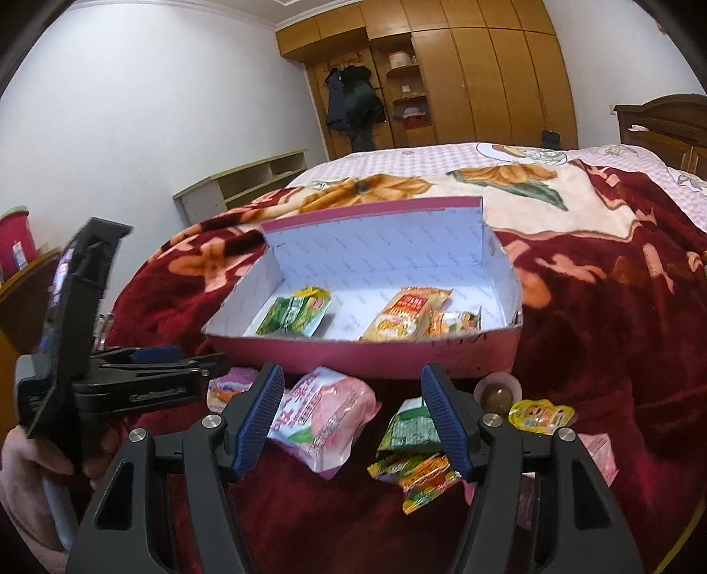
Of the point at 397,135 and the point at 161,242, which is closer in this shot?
the point at 161,242

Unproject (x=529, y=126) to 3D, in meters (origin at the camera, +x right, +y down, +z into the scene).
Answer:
(1.775, -1.730, 1.913)

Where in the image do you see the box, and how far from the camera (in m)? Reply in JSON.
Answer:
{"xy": [354, 358], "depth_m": 0.196}

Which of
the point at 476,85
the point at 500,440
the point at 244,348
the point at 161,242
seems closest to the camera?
the point at 500,440

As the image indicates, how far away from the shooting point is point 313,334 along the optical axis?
10.63 inches

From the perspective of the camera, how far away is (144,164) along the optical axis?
1.097 meters

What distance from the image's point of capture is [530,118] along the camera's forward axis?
73.26 inches

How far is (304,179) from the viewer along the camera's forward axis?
3.364 feet

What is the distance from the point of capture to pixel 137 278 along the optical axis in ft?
1.232

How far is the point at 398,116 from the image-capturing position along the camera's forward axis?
267.5cm

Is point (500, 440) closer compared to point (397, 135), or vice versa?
point (500, 440)

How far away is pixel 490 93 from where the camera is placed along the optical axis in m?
1.873

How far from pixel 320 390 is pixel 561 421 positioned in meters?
0.171

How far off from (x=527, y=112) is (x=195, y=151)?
2981 millimetres

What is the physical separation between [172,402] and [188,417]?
5.11 inches

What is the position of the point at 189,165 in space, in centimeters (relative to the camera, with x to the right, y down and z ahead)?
(-109.8, -87.6, 141.8)

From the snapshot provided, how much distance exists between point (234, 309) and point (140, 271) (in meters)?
0.334

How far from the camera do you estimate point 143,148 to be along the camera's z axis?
1.060m
